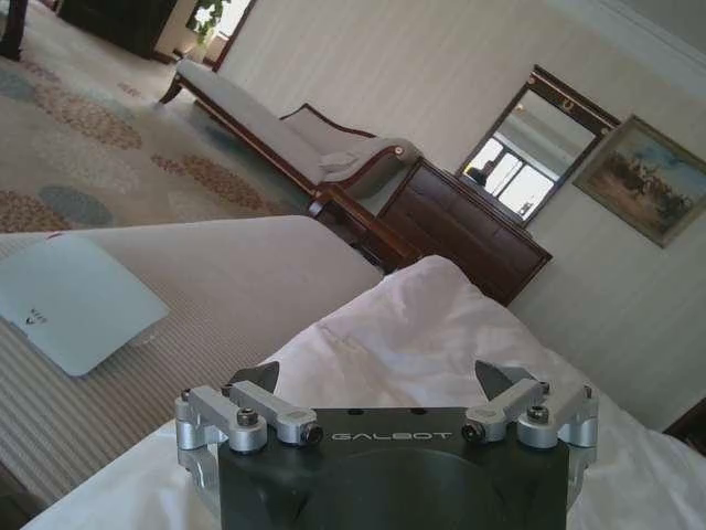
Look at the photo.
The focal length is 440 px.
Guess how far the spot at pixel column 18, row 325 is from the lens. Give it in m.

0.519

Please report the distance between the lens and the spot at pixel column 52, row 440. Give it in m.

0.442

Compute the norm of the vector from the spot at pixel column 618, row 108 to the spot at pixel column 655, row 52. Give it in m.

0.416

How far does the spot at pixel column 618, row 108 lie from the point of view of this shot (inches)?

123.3

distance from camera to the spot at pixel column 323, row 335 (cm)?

59.6

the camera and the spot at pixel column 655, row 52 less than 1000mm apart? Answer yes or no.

no

